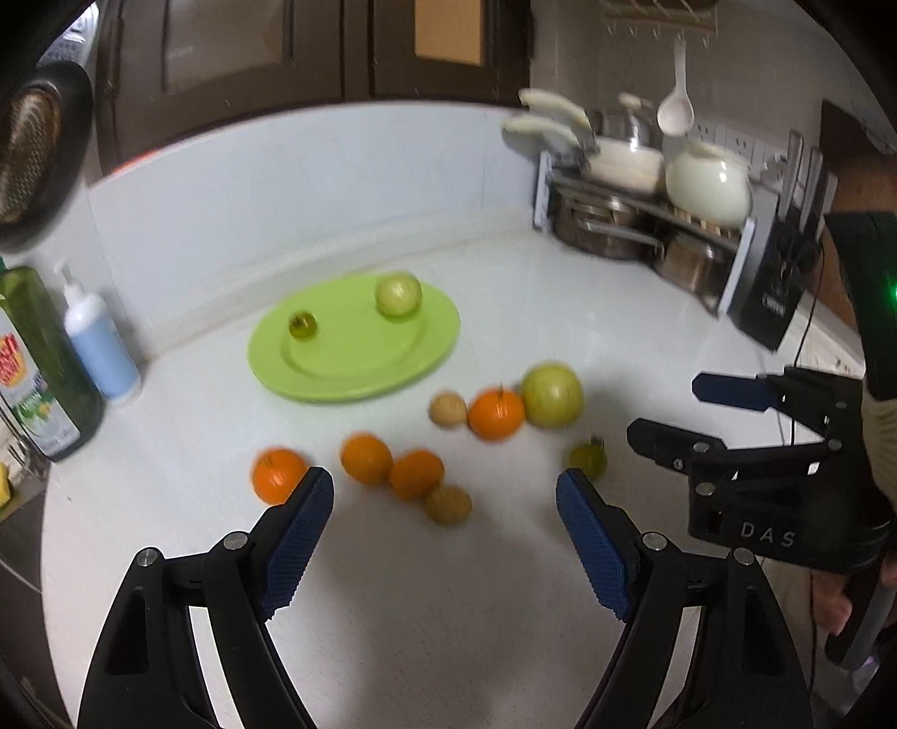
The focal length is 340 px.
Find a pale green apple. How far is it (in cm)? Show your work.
Pixel: (398, 296)
Edge pixels: (399, 271), (399, 319)
Apparent size = 319 − 271 = 48 px
Physical size ≈ 5.2 cm
Depth = focal length × physical size ÷ apparent size = 340 × 5.2 ÷ 48 = 36.8 cm
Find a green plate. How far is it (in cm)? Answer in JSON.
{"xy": [342, 382], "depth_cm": 28.8}
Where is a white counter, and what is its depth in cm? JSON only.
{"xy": [505, 314], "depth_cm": 39.2}
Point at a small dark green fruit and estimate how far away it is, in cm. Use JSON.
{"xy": [303, 326], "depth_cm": 33.2}
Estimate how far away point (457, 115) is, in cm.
42.0
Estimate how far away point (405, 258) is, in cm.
51.3
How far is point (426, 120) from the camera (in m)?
0.400
